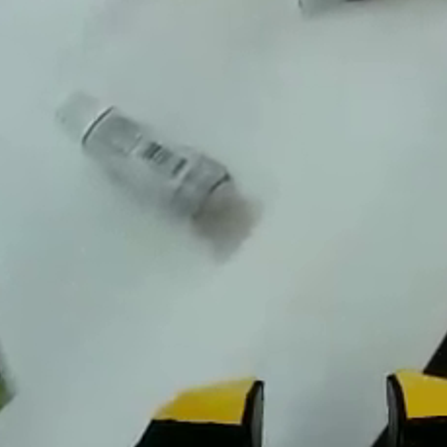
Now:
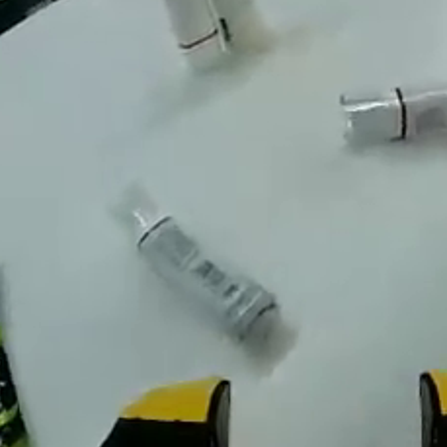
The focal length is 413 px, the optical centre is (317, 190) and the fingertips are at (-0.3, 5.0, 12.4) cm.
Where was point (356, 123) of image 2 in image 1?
out of view
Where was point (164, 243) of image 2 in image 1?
[109, 134]
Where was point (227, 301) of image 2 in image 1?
[176, 180]
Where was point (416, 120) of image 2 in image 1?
out of view
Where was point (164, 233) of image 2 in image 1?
[108, 124]
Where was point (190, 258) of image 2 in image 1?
[135, 143]
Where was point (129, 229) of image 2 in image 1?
[76, 131]
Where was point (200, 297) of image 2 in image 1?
[147, 182]
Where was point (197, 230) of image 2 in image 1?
[145, 119]
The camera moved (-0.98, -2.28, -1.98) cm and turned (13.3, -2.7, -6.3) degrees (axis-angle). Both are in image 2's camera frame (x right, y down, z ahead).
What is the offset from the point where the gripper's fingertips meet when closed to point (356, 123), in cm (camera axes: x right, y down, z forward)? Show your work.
Match in image 1: out of view, so can't triangulate
Depth by eye ≈ 27.0 cm
Right of the camera = (x - centre x) · depth / focal length = (356 - 317) · 27.0 / 413 = 2.5 cm
Down from the camera = (y - centre y) · depth / focal length = (123 - 190) · 27.0 / 413 = -4.4 cm
From the fingertips = (right, down, depth) - fingertips = (2.5, -4.4, 27.0) - (-0.3, 5.0, 12.4) = (2.8, -9.4, 14.6) cm
Would closing now pinch that exact spot? no
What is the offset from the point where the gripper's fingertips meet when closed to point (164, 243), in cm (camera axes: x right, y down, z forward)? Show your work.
Match in image 1: (109, 134)
Lens distortion: too large to triangulate
Depth by eye ≈ 20.3 cm
Right of the camera ≈ -7.9 cm
Down from the camera ≈ 2.7 cm
From the fingertips = (right, down, depth) - fingertips = (-7.9, 2.7, 20.3) - (-0.3, 5.0, 12.4) = (-7.6, -2.3, 7.9) cm
Would closing now pinch that exact spot? no
